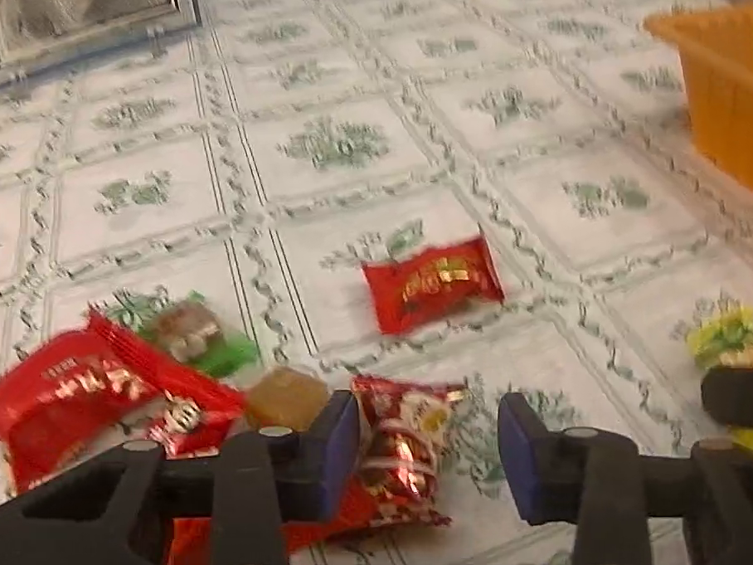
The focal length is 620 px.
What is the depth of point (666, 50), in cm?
39.4
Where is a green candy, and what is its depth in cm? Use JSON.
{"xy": [196, 332], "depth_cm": 19.1}
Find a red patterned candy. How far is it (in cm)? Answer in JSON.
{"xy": [406, 442], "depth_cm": 16.0}
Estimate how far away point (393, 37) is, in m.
0.401
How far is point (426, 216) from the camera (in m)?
0.259
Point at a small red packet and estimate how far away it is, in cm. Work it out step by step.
Position in the image: (432, 280)
Edges: (370, 303), (494, 269)
Apparent span = √((494 − 370)² + (303 − 269)²) = 129 px
Physical span ≈ 4.4 cm
Depth = focal length × physical span / apparent span = 620 × 4.4 / 129 = 21.1 cm
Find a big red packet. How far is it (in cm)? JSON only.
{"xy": [65, 401], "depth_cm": 15.4}
